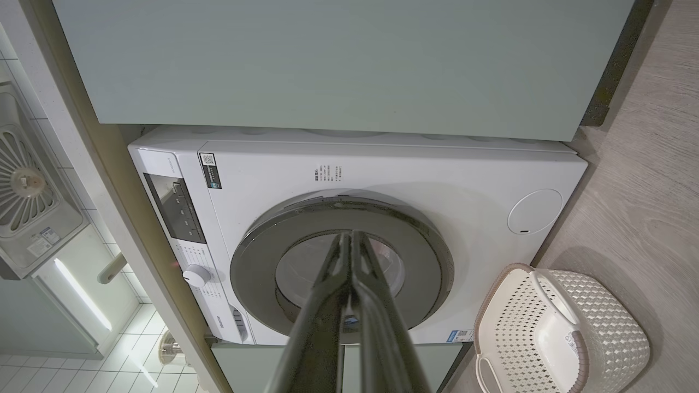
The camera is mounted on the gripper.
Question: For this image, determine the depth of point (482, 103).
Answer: 41.3 centimeters

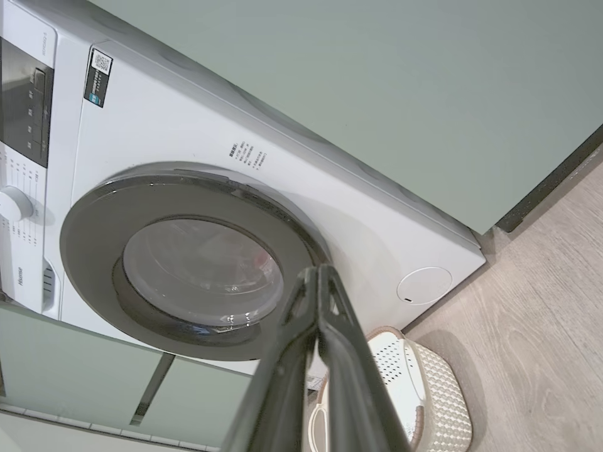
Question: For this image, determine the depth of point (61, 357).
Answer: 75.5 centimeters

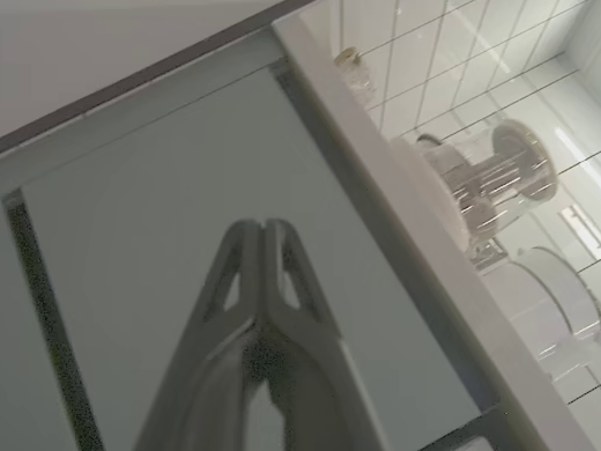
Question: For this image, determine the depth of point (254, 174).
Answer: 70.3 centimeters

